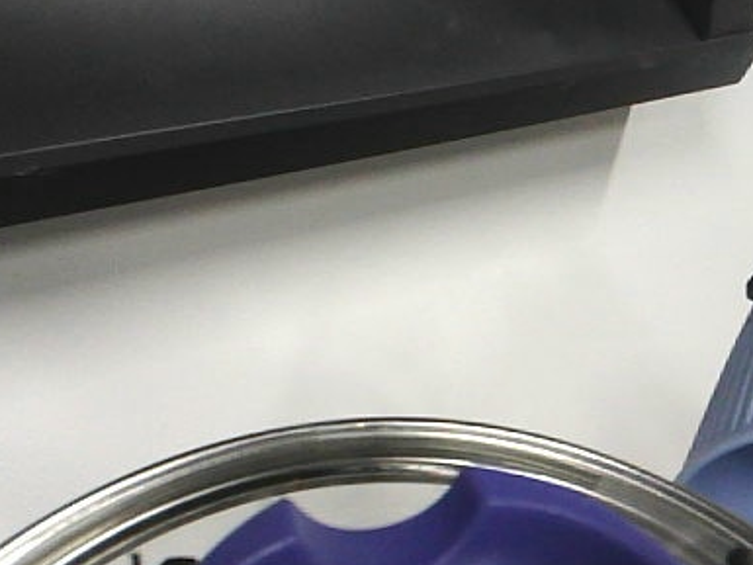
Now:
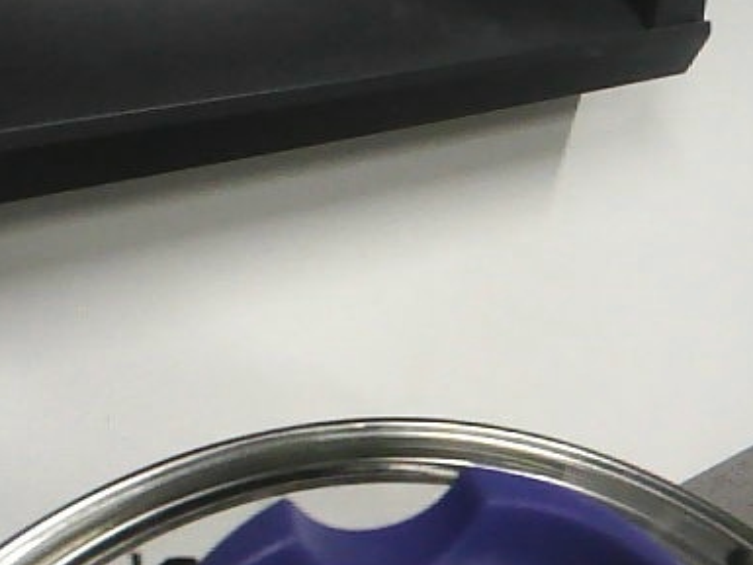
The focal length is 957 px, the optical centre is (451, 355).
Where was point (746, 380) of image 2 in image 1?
out of view
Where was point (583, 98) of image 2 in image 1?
[634, 109]
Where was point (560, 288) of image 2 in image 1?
[608, 299]
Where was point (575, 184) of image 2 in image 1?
[625, 195]
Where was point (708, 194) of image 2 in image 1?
out of view
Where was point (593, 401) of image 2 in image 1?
[641, 413]
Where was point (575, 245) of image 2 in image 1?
[625, 256]
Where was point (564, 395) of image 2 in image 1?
[611, 407]
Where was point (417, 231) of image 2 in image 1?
[467, 242]
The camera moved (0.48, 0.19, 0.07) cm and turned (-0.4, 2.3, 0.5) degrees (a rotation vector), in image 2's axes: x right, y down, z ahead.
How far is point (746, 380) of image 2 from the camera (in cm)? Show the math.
Same point in image 1: out of view, so can't triangulate
Depth ≈ 68.8 cm
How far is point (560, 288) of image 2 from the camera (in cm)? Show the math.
Same point in image 1: (608, 299)
Lens distortion: small
Without the rotation = (608, 299) rotated by (0.4, -2.3, -0.5) degrees = (568, 291)
Shift in x = 568 - 560 = 8 px, too small to triangulate
Depth ≈ 54.6 cm
